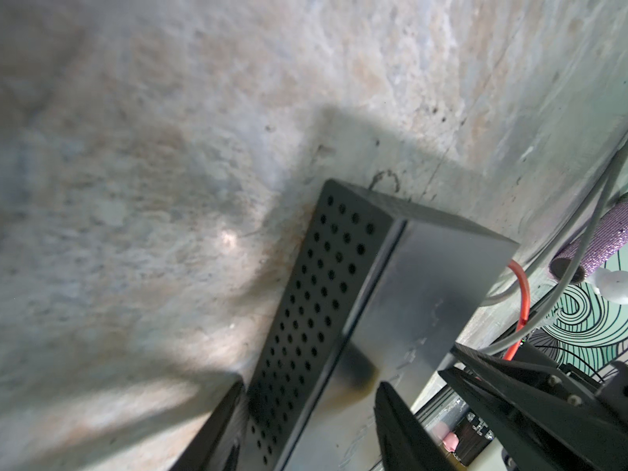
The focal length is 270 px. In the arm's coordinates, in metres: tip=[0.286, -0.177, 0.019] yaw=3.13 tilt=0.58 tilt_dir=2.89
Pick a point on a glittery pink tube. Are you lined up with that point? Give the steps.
Glittery pink tube: at (606, 248)
Spot straight below the gripper: (308, 395)
Error right in the picture ≈ 0.437 m
Error up in the picture ≈ -0.097 m, ignoring height (the point only appears above the landing spot because of the viewpoint)
Picture right, in the arm's axes = (cos(yaw), sin(yaw)) = (cos(3.13), sin(3.13)) = (-1.000, 0.012)
Picture up, in the arm's axes = (-sin(yaw), cos(yaw)) = (-0.012, -1.000)
Move = error right × picture right + error up × picture up = 0.437 × (-1.000, 0.012) + (-0.097) × (-0.012, -1.000) = (-0.436, 0.102) m
New position = tip + move = (0.286, -0.177) + (-0.436, 0.102) = (-0.150, -0.075) m
Length of the move = √((-0.436)² + 0.102²) = 0.448 m
Lined up (within 0.02 m)? 0.448 ≥ 0.02, so no
